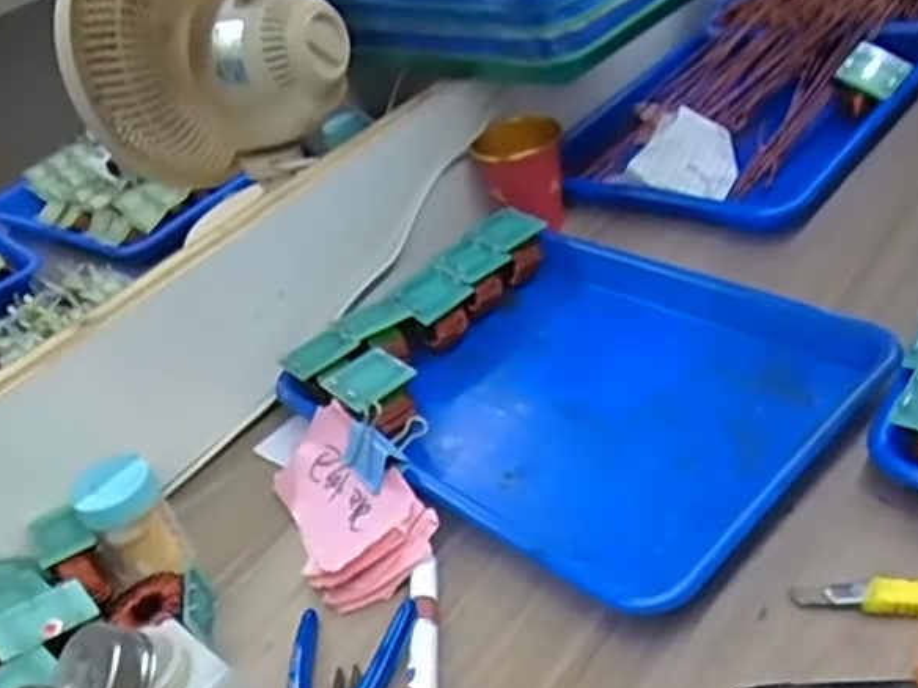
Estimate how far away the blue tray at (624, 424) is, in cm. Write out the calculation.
Edges: (423, 353), (742, 546)
True size ≈ 22.7 cm
Size in pixels = √((742 - 423)² + (546 - 353)²) = 373 px
Focal length ≈ 910 px
Depth = focal length × true size / size in pixels = 910 × 22.7 / 373 = 55.4 cm
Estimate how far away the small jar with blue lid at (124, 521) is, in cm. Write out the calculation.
Edges: (102, 460), (154, 575)
True size ≈ 7.2 cm
Size in pixels = √((154 - 102)² + (575 - 460)²) = 126 px
Depth = focal length × true size / size in pixels = 910 × 7.2 / 126 = 52.0 cm
